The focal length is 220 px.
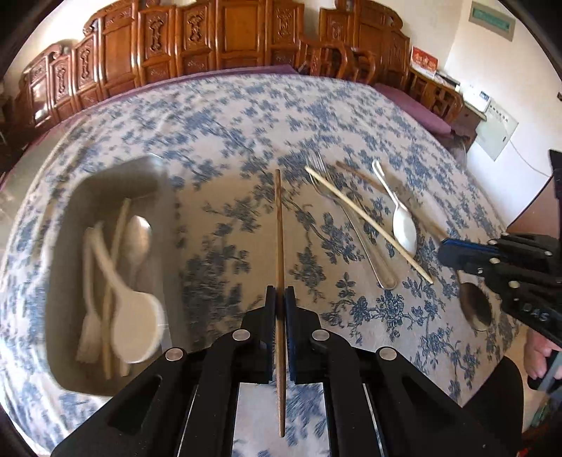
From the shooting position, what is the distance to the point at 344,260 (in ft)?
0.648

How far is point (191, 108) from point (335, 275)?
1.330ft

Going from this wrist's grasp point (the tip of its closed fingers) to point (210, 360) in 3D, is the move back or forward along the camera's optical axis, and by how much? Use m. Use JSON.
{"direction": "back", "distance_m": 0.065}

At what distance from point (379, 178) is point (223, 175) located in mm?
206

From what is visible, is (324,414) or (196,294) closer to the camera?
(324,414)

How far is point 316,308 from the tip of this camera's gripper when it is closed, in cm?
5.4

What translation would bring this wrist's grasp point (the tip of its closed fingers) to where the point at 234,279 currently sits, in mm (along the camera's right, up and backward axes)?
(-39, 1, -47)

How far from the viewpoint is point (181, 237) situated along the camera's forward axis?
19.3 centimetres

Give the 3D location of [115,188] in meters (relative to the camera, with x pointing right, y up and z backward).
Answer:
(-0.186, 0.057, -0.186)

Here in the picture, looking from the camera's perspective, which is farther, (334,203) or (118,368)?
(334,203)

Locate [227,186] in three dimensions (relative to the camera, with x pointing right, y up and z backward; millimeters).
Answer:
(-60, 59, -234)

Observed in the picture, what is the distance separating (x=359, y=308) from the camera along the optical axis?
0.173 m

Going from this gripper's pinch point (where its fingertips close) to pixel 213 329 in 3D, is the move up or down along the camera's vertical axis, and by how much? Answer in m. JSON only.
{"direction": "down", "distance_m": 0.035}

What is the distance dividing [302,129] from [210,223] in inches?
8.93

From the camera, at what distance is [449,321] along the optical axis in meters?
0.168

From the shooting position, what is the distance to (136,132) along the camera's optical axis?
296 mm

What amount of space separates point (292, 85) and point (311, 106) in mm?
144

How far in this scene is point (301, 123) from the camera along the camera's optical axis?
329 millimetres

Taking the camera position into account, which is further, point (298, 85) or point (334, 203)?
point (298, 85)

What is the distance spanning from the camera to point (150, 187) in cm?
20.6

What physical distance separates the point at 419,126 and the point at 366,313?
0.553 meters

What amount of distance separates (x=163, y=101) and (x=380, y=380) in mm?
574

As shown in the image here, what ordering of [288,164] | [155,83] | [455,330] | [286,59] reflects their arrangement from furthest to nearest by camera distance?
[286,59], [155,83], [288,164], [455,330]

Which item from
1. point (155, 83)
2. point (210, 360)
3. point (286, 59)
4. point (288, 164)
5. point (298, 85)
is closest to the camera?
point (210, 360)

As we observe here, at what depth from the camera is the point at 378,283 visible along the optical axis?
18.7 centimetres

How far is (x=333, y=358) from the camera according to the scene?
67 millimetres

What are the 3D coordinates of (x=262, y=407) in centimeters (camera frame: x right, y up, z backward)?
(-1.4, -12.4, -12.3)
